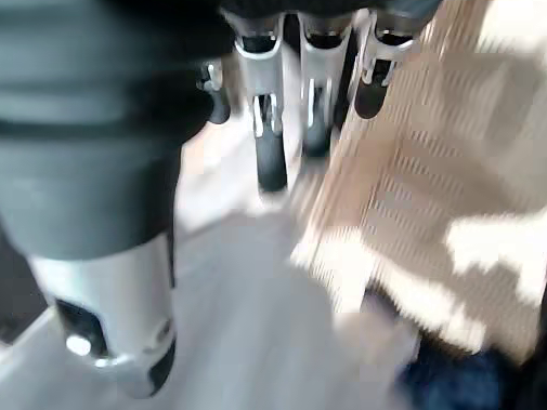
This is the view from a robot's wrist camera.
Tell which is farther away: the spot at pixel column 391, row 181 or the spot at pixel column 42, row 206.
spot at pixel column 391, row 181
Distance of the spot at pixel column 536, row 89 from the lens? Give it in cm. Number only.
24.0
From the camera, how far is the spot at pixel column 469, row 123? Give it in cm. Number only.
27.4
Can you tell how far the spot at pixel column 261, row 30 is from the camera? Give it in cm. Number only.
11.5
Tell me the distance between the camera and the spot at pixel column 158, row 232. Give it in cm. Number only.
6.8
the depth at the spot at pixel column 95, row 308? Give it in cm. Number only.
6.8
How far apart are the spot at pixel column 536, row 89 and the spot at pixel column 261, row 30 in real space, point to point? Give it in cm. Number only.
22.8
